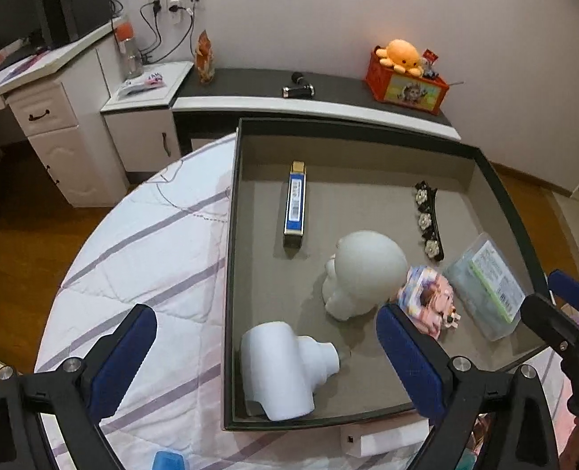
[request] Find a white fitting and give the pixel.
[reply] (x=284, y=369)
[request] Out of the point at (x=263, y=398) and the point at (x=246, y=210), which is closer in?
[reply] The point at (x=263, y=398).
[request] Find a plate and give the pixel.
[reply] Can't see any plate.
[request] Identify whichever of the grey tray seen at (x=493, y=184) and the point at (x=168, y=410) lies farther from the camera.
[reply] The grey tray seen at (x=493, y=184).
[request] What's the straight distance from the point at (x=267, y=356) over to the point at (x=356, y=327)? Round it. Don't use digits.
[reply] Nine centimetres.
